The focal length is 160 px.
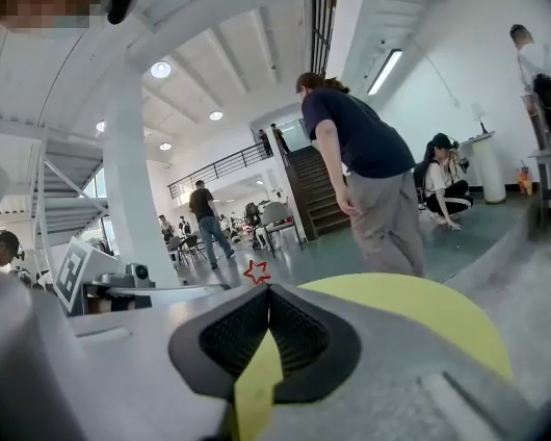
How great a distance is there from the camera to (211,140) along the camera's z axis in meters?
6.428

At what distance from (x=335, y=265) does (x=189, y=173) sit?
7.464 m

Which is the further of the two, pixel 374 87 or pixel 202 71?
pixel 202 71

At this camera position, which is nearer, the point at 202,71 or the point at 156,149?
the point at 202,71

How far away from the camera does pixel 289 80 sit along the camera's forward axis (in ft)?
18.114

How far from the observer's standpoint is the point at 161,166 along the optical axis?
20.906ft

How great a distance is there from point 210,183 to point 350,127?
6883 mm

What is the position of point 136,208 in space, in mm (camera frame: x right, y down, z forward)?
(-844, -55, 763)

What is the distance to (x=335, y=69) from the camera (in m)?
1.708

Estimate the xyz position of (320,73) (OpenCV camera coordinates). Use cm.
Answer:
(102.8, -322.5, 253.5)

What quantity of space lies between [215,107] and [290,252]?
7.407 metres

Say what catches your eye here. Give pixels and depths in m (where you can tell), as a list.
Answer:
- person [367,174]: 0.529 m
- star [255,274]

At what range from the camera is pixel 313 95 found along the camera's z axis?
1.869ft

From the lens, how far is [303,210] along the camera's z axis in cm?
238.4

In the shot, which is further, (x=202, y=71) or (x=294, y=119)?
(x=294, y=119)

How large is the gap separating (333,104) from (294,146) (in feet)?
21.719

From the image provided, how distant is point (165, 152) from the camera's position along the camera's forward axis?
666.3cm

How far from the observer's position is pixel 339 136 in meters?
0.572
